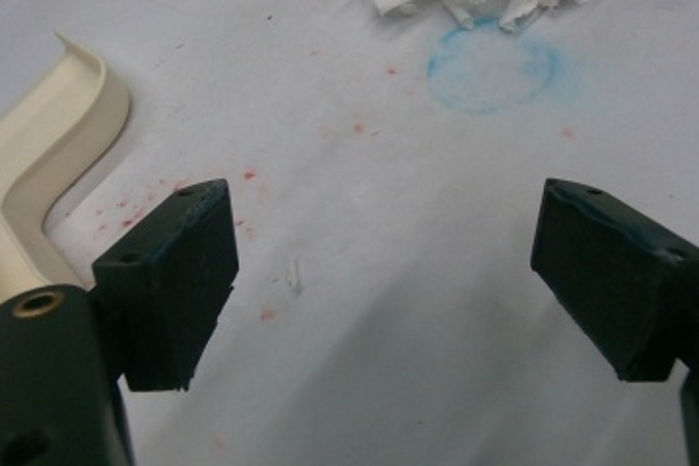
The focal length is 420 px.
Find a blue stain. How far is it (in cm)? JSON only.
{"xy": [496, 70], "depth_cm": 15.2}
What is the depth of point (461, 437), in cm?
10.2
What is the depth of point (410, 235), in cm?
13.1
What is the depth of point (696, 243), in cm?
10.7
